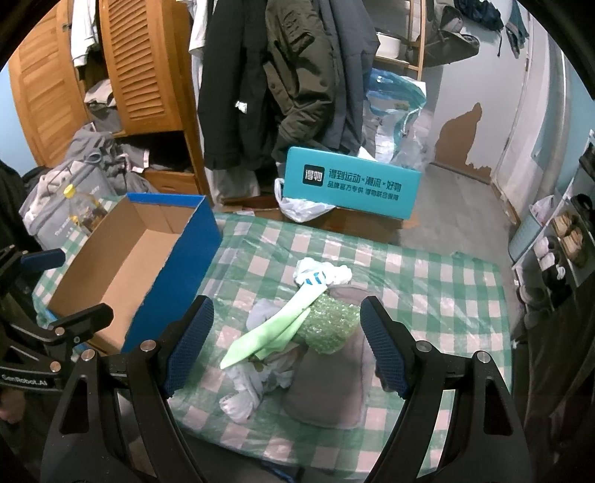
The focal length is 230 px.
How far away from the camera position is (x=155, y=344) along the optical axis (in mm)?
70

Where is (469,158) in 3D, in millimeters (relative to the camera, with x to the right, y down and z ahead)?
(1332, -599, 1207)

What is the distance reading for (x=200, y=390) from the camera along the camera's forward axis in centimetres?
25.4

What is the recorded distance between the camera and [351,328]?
260 millimetres

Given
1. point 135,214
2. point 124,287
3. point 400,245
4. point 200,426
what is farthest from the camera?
point 400,245

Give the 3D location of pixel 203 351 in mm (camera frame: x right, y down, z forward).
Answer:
(-124, 164, 294)

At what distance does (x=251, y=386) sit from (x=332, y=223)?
492 millimetres

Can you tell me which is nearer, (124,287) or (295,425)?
(295,425)

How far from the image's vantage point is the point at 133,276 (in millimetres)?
391

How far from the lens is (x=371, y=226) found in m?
0.620

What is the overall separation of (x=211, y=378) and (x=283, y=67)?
2.380 ft

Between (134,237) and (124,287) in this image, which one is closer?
(124,287)

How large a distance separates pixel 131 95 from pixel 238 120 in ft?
1.781

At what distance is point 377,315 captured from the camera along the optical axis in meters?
0.092

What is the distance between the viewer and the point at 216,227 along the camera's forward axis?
1.346 ft

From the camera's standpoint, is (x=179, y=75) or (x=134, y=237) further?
(x=179, y=75)

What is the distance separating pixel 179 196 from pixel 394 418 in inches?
19.56

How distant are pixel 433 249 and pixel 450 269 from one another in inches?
23.84

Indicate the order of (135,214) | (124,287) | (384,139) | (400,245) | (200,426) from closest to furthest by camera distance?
(200,426) < (124,287) < (135,214) < (384,139) < (400,245)

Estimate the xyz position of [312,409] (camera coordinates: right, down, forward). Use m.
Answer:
(0.031, 0.218, 0.235)

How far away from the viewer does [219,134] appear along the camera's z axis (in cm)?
59.1

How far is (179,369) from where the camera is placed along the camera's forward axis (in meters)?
0.069

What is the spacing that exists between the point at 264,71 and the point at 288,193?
0.354 m
